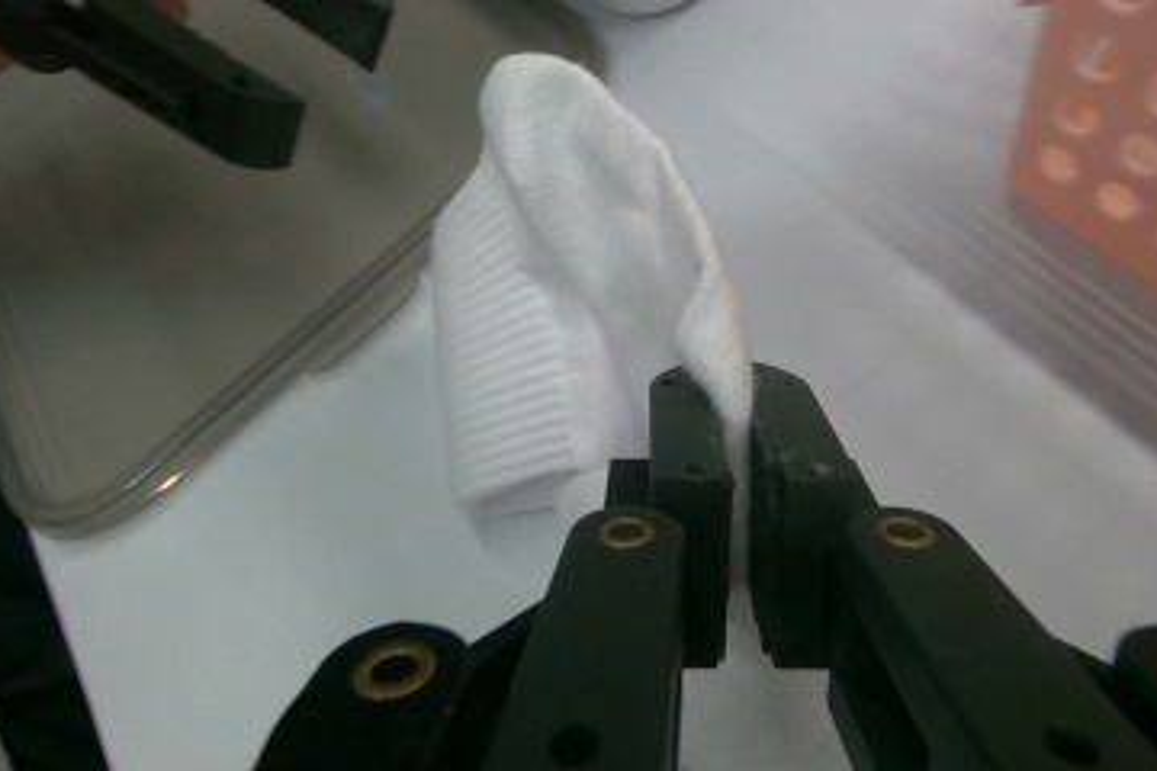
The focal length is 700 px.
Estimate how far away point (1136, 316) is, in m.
0.159
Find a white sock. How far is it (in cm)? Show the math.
Pixel: (586, 293)
Edge pixels: (589, 74), (595, 466)
Apparent size = sqrt((595 - 589)^2 + (466 - 74)^2) = 392 px
Physical size ≈ 7.4 cm
Depth = focal length * physical size / apparent size = 700 * 7.4 / 392 = 13.2 cm
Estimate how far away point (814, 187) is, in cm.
19.3
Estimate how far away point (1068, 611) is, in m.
0.141
